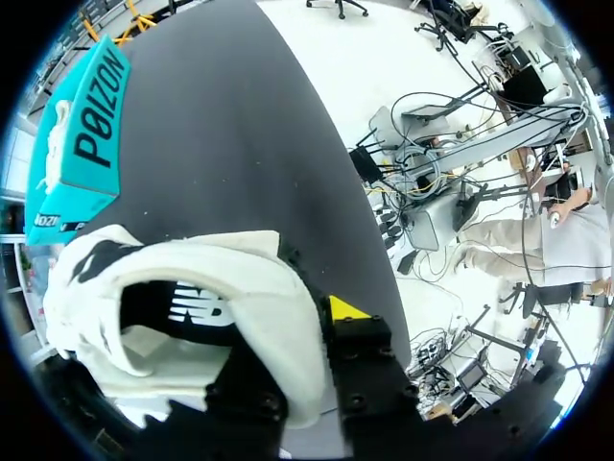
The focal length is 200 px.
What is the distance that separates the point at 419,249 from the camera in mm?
998

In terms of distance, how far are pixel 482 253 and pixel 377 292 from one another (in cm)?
127.4

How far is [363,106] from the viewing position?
1.138 meters

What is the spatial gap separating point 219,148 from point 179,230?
0.142m

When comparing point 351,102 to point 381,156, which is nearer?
point 381,156

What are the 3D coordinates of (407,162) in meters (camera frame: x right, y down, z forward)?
(0.531, -0.351, 0.984)

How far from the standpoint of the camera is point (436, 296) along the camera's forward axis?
121.3 centimetres

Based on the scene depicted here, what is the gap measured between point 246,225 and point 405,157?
967 millimetres

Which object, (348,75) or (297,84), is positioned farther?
(348,75)

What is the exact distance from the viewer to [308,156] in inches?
11.90

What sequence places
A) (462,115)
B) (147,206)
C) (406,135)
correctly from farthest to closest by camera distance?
1. (462,115)
2. (406,135)
3. (147,206)

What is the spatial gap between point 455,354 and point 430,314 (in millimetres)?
554

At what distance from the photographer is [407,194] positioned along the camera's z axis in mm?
978

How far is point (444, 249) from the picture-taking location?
4.001ft

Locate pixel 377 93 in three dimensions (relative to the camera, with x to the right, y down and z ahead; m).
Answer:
(0.479, -0.952, 1.165)

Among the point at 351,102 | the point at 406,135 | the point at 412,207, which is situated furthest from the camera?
the point at 351,102

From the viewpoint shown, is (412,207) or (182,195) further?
(412,207)

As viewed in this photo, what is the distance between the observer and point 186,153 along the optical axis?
26.9cm

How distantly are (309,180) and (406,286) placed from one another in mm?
1158

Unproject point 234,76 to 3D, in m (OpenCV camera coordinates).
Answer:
(-0.144, -0.284, 0.284)

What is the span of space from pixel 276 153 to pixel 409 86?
1641mm

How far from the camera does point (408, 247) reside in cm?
103.4

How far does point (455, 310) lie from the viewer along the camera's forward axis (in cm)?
124.9
